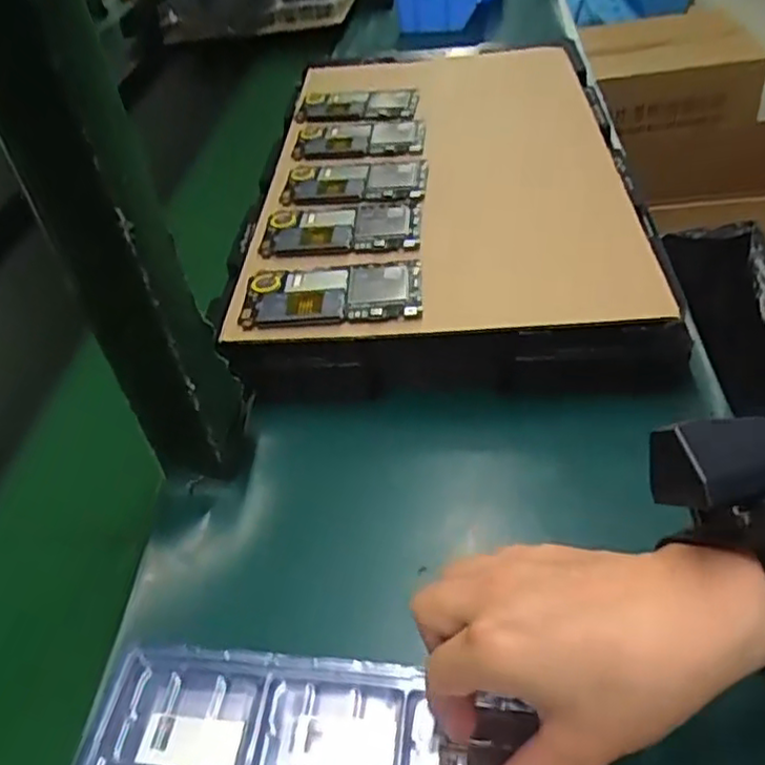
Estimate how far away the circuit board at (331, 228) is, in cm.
54.9
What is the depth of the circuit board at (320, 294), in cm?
48.6
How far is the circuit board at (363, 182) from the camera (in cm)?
60.1
